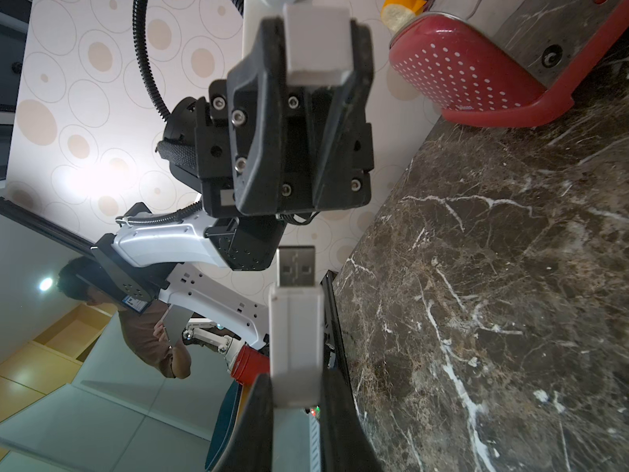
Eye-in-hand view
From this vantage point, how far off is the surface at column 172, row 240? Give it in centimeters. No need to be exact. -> 30
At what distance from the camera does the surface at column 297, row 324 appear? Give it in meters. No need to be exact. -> 0.09
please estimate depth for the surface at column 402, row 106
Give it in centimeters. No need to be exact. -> 67
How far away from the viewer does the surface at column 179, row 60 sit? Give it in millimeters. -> 616
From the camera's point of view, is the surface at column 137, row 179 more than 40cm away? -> yes
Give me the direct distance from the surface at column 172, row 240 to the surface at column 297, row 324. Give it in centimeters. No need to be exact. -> 27
